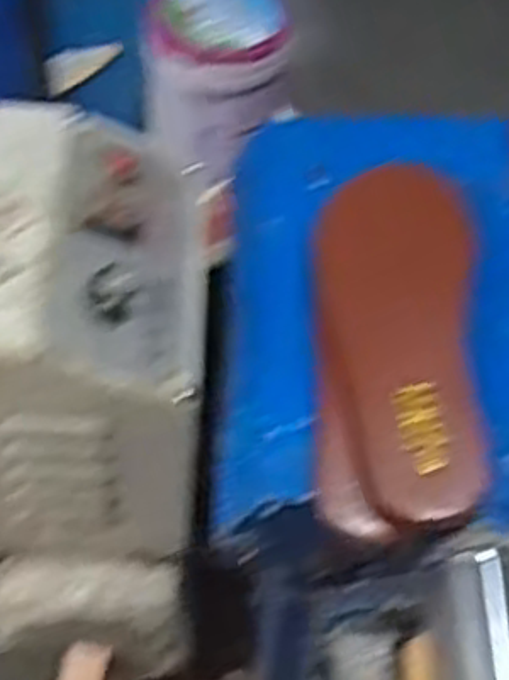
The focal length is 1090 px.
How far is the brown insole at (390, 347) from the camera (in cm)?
55.4
